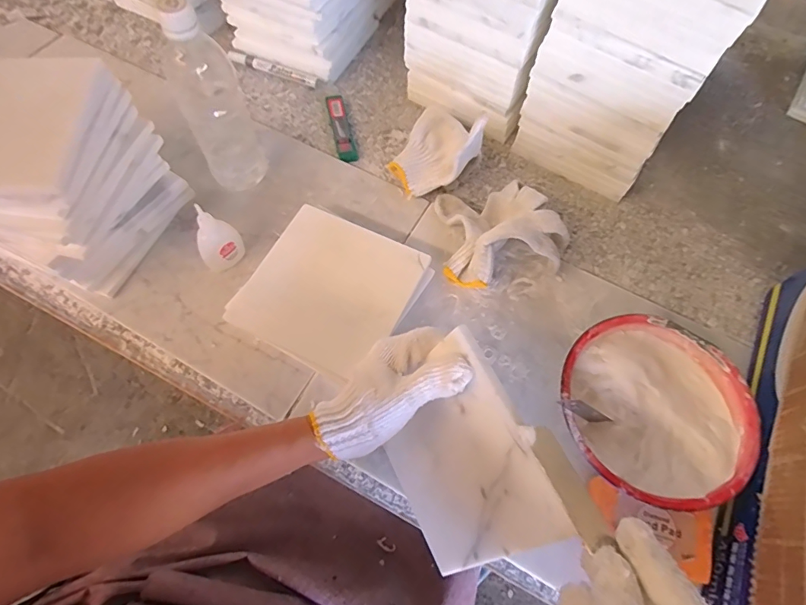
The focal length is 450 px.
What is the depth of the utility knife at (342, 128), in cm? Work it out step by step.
Opposite edges: (334, 95), (349, 162)
True size across the view ≈ 9.2 cm
Size in the image = √((349 − 334)² + (162 − 95)²) = 69 px
Distance = focal length × true size ÷ size in the image = 450 × 9.2 ÷ 69 = 60.0 cm
